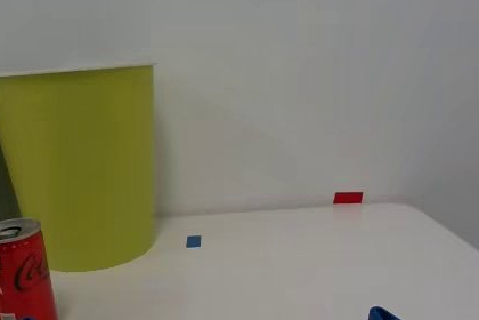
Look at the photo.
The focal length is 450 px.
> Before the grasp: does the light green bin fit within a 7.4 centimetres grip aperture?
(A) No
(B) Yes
(A) No
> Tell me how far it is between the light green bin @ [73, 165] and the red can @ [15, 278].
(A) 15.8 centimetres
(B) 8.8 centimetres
(A) 15.8 centimetres
